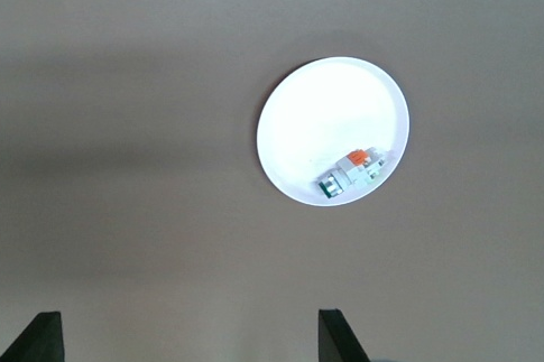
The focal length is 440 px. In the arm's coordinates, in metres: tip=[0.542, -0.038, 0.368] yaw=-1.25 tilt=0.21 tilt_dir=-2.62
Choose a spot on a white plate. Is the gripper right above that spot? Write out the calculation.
White plate: pixel (340, 105)
Going straight down, the gripper lands at: (193, 113)
Offset right in the picture: about 0.175 m
Offset up in the picture: about 0.006 m
Picture right, in the arm's axes = (cos(yaw), sin(yaw)) = (cos(-1.25), sin(-1.25)) = (0.315, -0.949)
Picture up, in the arm's axes = (-sin(yaw), cos(yaw)) = (0.949, 0.315)
Move = offset right * picture right + offset up * picture up = 0.175 * (0.315, -0.949) + 0.006 * (0.949, 0.315) = (0.061, -0.164) m
New position = tip + move = (0.542, -0.038) + (0.061, -0.164) = (0.603, -0.202) m
Distance to move = sqrt(0.061^2 + (-0.164)^2) = 0.175 m
Lined up (within 0.02 m)? 0.175 >= 0.02, so no
